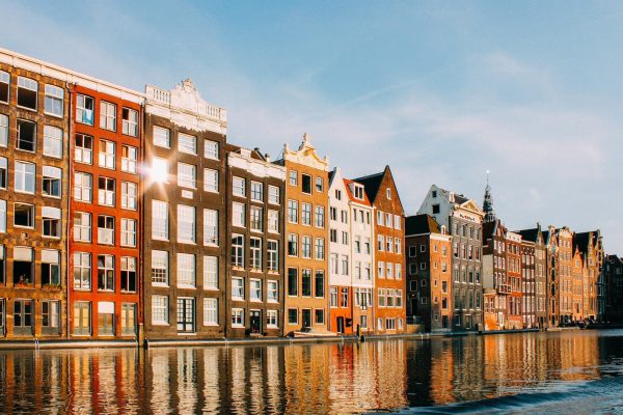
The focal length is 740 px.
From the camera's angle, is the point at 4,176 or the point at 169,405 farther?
the point at 4,176

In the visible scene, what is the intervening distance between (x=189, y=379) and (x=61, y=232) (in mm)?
34535

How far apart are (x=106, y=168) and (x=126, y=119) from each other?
5236 millimetres

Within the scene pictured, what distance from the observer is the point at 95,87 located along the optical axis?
6562cm

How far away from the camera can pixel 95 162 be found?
214 feet

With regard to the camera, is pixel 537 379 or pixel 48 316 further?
pixel 48 316

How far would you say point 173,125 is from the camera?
72875 mm

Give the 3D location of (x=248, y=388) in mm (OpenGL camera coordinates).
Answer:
(-2390, -6892, -28109)

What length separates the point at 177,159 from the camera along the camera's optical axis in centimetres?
7275

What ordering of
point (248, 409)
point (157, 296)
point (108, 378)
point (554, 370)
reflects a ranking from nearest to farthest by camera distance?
point (248, 409), point (108, 378), point (554, 370), point (157, 296)

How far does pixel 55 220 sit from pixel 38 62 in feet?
43.2

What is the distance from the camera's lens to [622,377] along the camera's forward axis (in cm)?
3500

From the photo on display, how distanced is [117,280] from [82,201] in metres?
7.67

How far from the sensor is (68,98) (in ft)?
209

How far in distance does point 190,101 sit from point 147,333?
2386 cm

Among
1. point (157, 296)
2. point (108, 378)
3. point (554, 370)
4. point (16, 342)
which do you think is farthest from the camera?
point (157, 296)

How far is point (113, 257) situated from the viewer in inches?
2594

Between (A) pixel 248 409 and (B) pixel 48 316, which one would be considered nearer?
(A) pixel 248 409

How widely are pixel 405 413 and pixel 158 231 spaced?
51.4 m

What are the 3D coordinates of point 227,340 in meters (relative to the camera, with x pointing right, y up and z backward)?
(-7.97, -12.73, -70.50)

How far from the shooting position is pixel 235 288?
78375 mm

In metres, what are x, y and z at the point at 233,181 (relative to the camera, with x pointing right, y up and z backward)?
(-8.43, 2.85, -79.44)

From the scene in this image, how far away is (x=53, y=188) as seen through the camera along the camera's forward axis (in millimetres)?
62188
